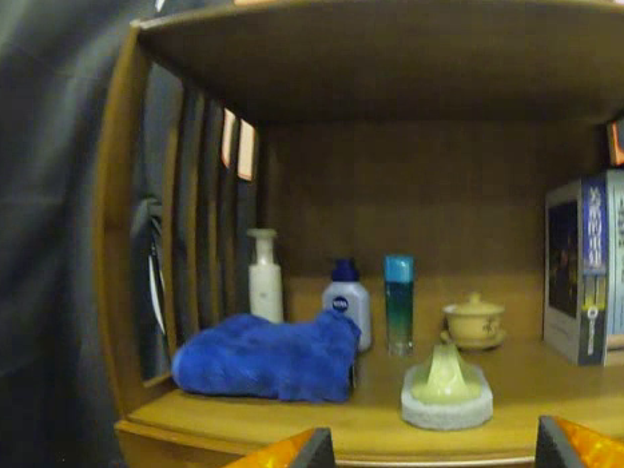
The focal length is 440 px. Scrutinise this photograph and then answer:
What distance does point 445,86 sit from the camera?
0.494 m

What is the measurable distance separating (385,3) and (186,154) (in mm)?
296

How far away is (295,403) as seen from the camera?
395 mm

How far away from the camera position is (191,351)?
403 mm

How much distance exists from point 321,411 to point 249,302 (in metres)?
0.284

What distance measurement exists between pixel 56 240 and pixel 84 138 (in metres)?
0.326

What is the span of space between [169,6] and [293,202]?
4.245 ft

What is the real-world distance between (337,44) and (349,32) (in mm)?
28

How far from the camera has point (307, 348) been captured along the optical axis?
40.5 centimetres

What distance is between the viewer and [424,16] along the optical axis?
331 mm

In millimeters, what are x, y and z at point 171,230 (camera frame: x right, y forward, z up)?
(-152, 454, 5)

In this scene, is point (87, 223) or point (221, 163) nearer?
point (221, 163)

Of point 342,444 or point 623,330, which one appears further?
point 623,330

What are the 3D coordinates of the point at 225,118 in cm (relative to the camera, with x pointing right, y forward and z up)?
(-12.6, 57.8, 17.9)

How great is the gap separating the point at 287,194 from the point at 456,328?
349mm

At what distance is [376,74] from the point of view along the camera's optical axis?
0.475 m

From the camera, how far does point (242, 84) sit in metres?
0.509

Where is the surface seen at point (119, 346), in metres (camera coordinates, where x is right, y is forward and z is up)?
(-0.176, 0.349, -0.107)

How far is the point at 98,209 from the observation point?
34.7 centimetres

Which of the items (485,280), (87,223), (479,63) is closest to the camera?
(479,63)

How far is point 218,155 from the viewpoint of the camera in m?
0.562

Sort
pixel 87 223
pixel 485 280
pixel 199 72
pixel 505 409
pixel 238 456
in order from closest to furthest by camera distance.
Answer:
pixel 238 456, pixel 505 409, pixel 199 72, pixel 485 280, pixel 87 223
